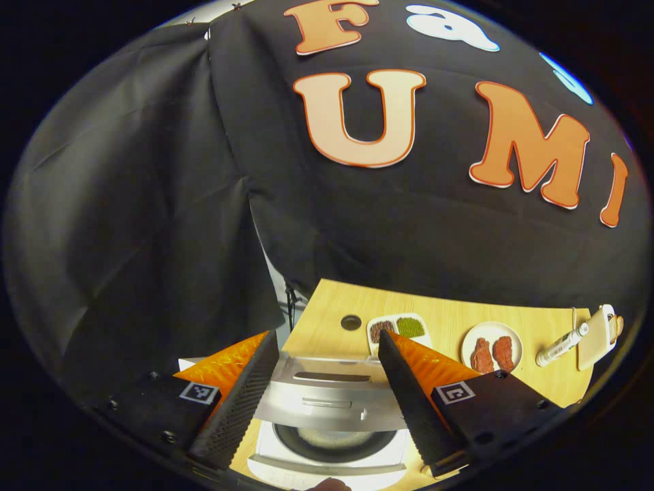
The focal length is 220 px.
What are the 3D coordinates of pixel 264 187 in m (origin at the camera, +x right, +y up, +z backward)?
(-0.216, 0.228, -0.712)

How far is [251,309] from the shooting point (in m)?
0.96

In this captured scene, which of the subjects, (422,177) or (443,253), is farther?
(443,253)

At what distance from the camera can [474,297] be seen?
56.7 cm

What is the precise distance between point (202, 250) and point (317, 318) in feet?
1.45

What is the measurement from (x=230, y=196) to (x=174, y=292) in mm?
418

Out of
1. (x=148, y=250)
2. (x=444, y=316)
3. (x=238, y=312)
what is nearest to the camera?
(x=148, y=250)

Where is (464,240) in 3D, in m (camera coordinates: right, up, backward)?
(0.352, 0.017, -0.482)

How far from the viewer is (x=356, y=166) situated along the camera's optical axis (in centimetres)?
50.6

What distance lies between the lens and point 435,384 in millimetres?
72

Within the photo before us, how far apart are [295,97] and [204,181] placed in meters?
0.40

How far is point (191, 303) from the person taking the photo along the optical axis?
0.60m

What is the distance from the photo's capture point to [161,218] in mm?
465

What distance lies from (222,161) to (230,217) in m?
0.23

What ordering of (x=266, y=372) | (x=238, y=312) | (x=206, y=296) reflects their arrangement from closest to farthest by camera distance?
(x=266, y=372)
(x=206, y=296)
(x=238, y=312)

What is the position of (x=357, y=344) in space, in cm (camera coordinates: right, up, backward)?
(7.4, -27.1, -47.8)

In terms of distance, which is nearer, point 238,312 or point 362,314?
point 362,314

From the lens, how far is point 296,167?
1.998 ft

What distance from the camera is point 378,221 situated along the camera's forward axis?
0.56m

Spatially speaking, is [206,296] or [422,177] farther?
[206,296]

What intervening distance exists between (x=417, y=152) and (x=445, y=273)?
0.39m

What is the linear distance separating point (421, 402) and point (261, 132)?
0.74m

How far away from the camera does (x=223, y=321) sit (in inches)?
30.52
